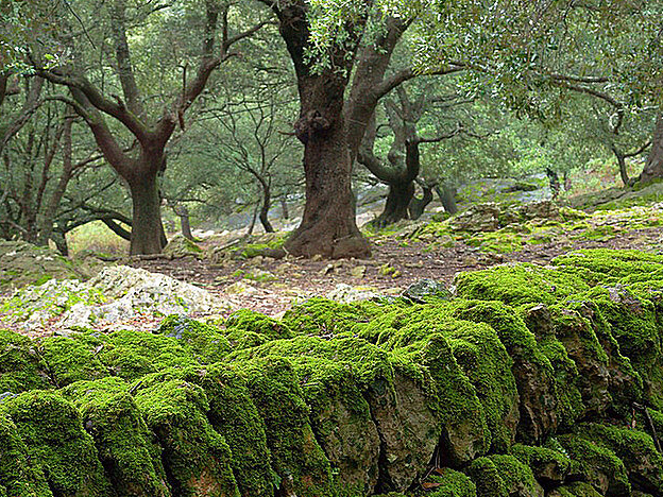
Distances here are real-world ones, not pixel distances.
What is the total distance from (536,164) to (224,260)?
46.7ft

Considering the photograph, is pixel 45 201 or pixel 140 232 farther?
pixel 45 201

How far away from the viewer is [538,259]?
35.1ft

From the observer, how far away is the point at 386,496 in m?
3.49

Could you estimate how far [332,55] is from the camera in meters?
12.3

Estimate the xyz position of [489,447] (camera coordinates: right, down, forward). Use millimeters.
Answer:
(789, 999, 4003)

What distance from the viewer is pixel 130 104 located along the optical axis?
16.6m

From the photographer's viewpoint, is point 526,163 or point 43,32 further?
point 526,163

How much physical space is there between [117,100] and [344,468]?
1286cm

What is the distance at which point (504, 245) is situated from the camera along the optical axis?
40.8 feet

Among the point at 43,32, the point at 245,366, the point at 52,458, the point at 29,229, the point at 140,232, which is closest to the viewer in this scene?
the point at 52,458

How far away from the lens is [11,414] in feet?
8.74

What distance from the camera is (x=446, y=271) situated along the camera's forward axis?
1088cm

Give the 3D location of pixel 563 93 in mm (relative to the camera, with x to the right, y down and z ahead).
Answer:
(2864, -1902, 10126)

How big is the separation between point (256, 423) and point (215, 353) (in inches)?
42.5

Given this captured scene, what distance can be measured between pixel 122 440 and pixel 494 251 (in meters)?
9.85

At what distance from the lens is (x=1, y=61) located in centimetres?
620

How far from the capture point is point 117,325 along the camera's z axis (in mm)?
7588

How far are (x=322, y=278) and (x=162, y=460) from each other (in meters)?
7.96

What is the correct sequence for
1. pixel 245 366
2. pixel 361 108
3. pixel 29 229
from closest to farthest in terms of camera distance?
pixel 245 366 → pixel 361 108 → pixel 29 229

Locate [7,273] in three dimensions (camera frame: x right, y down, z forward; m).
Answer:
(-4.47, 0.35, 10.96)

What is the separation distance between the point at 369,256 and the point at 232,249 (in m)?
3.29

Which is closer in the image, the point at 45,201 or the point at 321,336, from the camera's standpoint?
the point at 321,336
